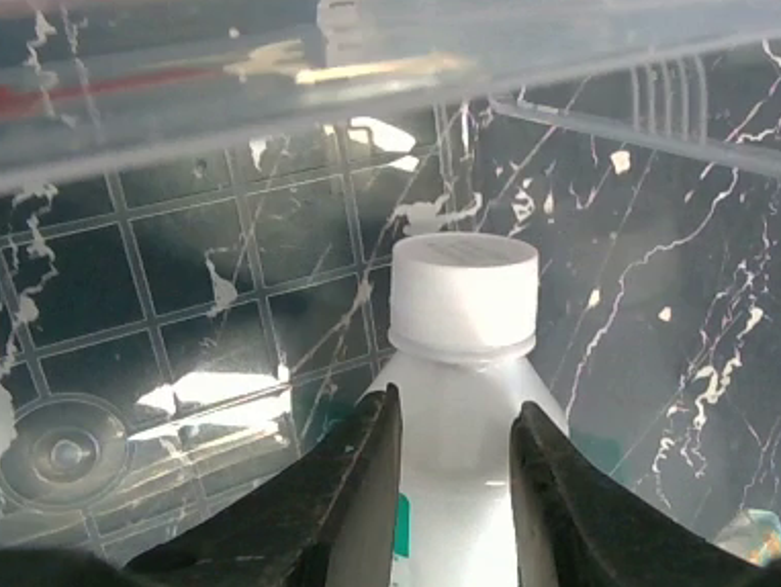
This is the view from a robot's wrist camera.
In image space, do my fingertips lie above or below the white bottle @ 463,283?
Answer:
Below
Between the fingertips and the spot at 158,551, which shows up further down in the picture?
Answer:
The spot at 158,551
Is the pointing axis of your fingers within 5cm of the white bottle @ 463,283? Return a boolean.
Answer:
True
